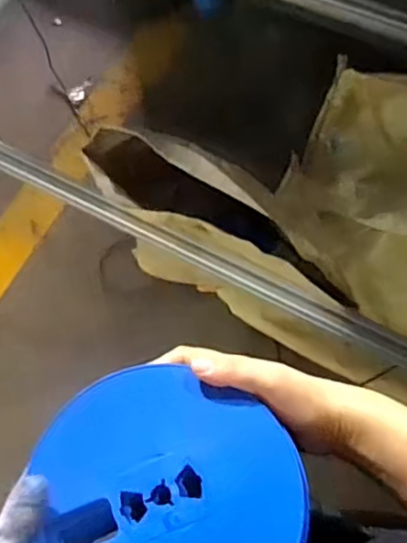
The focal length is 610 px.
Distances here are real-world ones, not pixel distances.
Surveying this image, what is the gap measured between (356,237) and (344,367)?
37.0cm

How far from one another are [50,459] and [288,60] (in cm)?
167.1

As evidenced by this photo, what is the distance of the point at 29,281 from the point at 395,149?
101.3 centimetres

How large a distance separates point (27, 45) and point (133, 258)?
34.27 inches

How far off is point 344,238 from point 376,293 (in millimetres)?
162

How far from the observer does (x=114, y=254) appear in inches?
61.56

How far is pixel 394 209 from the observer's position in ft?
5.31

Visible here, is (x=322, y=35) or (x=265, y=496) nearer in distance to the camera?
(x=265, y=496)

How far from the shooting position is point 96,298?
154.6 cm

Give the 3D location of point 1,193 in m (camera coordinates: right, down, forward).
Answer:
(-0.597, -0.228, 1.792)

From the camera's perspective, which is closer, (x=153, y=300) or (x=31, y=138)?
(x=153, y=300)

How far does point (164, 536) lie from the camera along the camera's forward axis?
0.36 m

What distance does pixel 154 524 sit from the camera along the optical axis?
367 mm

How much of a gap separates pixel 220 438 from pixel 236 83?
68.55 inches

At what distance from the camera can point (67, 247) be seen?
1593 millimetres

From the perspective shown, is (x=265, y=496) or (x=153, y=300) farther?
(x=153, y=300)

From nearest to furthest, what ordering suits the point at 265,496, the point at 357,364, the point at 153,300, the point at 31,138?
the point at 265,496, the point at 357,364, the point at 153,300, the point at 31,138

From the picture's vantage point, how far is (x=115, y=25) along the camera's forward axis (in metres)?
2.08

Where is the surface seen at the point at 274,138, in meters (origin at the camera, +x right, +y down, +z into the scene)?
(0.225, -0.419, 1.988)

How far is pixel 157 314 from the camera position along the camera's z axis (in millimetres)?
1525

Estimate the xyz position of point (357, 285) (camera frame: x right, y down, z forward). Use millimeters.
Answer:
(392, 38, 1565)

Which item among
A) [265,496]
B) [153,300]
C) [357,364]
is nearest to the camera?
[265,496]

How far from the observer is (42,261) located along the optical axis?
1586 mm
